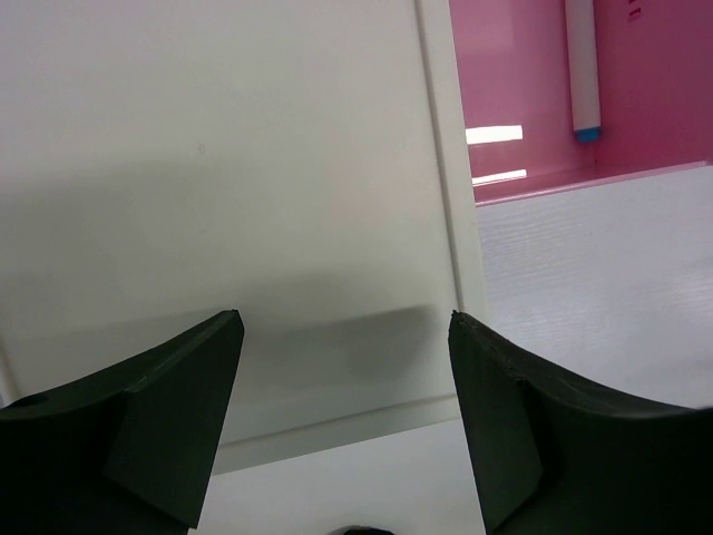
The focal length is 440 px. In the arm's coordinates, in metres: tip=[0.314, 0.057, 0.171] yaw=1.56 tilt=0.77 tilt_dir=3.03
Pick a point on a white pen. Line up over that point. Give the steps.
White pen: at (584, 67)
Going straight down, the gripper lands at: (339, 316)
Gap right in the picture ≈ 0.134 m
Gap up in the picture ≈ 0.114 m
Picture right, in the arm's axes = (cos(yaw), sin(yaw)) = (cos(1.56), sin(1.56)) = (0.011, 1.000)
Picture up, in the arm's axes = (-sin(yaw), cos(yaw)) = (-1.000, 0.011)
Move = gap right × picture right + gap up × picture up = 0.134 × (0.011, 1.000) + 0.114 × (-1.000, 0.011) = (-0.113, 0.135) m
New position = tip + move = (0.314, 0.057) + (-0.113, 0.135) = (0.201, 0.192) m
Length of the move = √((-0.113)² + 0.135²) = 0.176 m
Lined up to begin with (within 0.02 m)? 0.176 ≥ 0.02, so no
